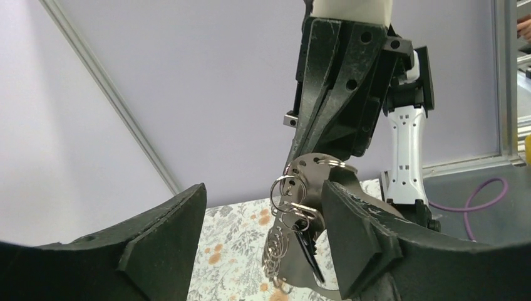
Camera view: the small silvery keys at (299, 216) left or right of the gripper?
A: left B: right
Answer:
B
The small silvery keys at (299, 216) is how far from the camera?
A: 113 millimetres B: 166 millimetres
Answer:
B
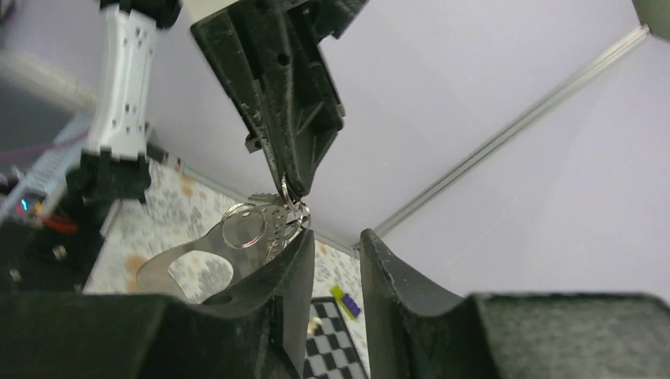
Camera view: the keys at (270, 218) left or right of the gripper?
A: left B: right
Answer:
A
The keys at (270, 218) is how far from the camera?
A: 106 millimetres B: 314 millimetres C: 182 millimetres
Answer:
C
